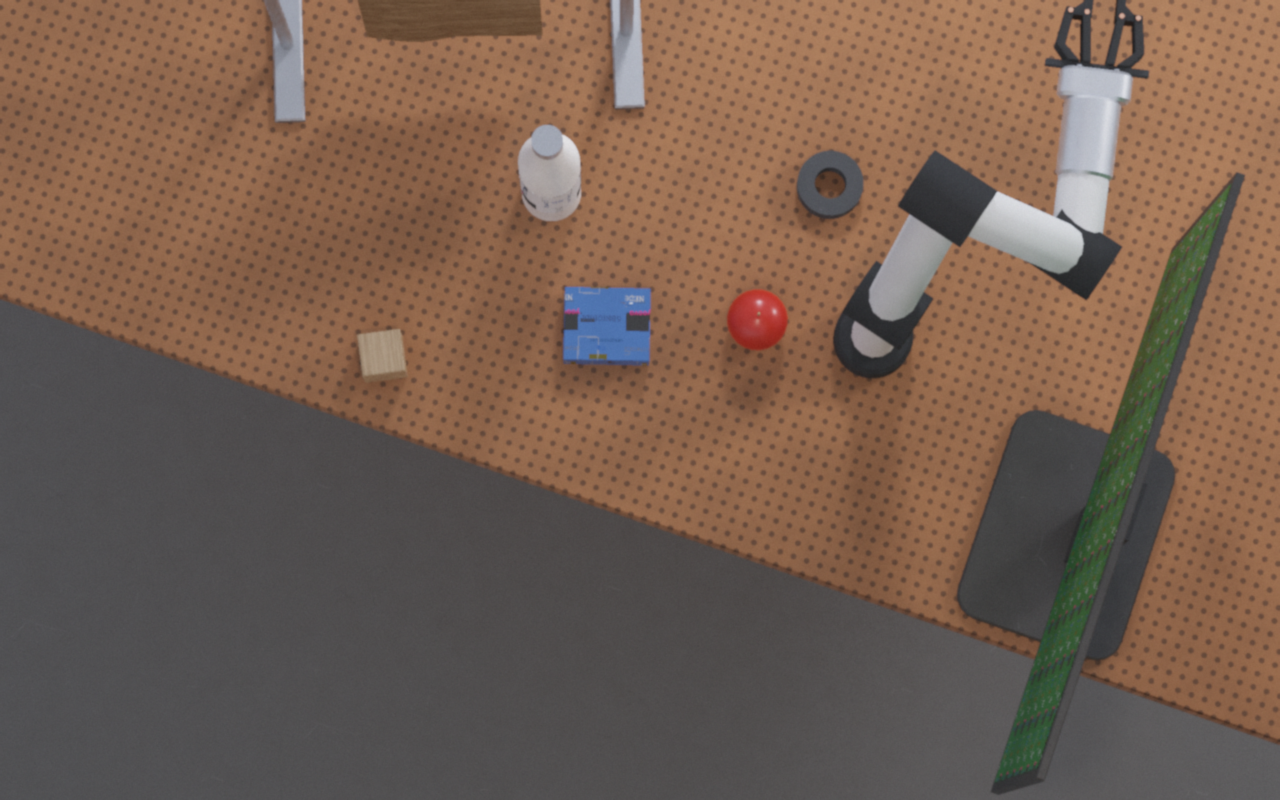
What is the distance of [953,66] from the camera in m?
3.418

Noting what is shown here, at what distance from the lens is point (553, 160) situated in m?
3.190

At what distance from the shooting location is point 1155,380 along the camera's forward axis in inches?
116.85

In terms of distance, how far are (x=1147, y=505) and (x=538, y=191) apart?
0.681 metres

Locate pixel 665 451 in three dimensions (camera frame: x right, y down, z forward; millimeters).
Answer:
(25, 51, 3356)

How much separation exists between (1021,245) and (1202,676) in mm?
587

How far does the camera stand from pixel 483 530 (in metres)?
4.107

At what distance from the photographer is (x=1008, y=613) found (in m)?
3.325

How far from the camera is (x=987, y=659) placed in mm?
4088

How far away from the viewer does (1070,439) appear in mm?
3351

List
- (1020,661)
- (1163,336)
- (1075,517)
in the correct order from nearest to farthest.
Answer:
(1163,336) → (1075,517) → (1020,661)

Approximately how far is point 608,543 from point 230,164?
902mm

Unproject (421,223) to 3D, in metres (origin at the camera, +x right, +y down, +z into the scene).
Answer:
(-0.220, -0.178, 3.389)

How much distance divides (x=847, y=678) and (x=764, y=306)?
2.896 feet

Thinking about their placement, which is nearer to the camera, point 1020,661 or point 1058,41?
point 1058,41

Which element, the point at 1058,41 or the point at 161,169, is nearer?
the point at 1058,41

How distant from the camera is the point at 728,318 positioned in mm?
3341
